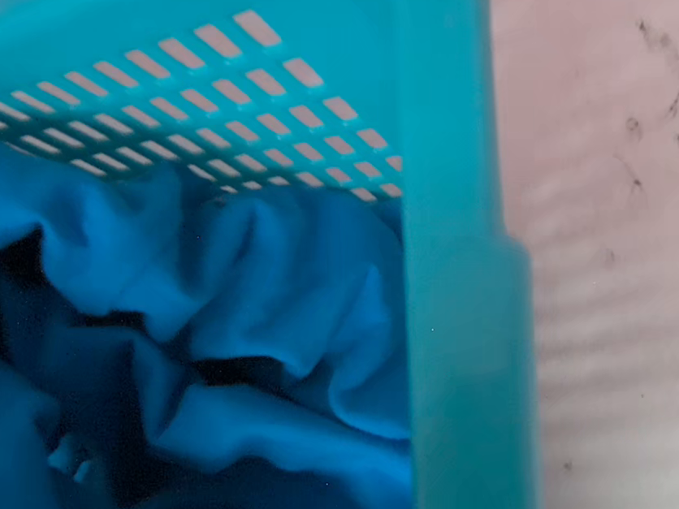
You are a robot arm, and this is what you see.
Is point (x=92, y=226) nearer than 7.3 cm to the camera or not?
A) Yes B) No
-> B
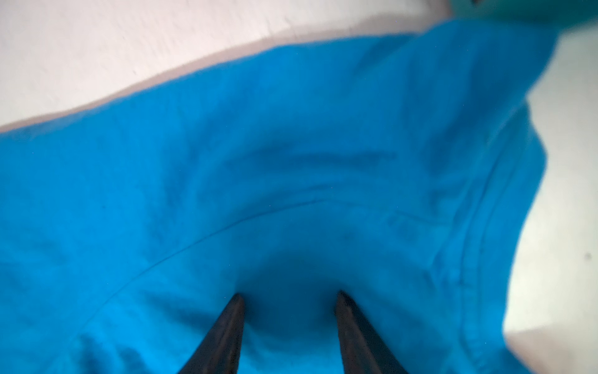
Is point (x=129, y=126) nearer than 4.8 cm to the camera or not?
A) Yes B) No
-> B
